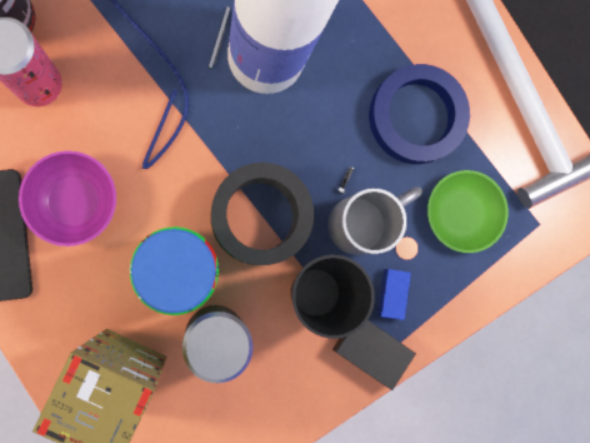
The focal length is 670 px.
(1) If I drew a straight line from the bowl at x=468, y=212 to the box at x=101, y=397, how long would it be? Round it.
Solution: 46 centimetres
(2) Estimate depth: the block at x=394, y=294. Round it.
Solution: 75 centimetres
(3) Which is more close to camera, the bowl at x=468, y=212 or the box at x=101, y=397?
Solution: the box
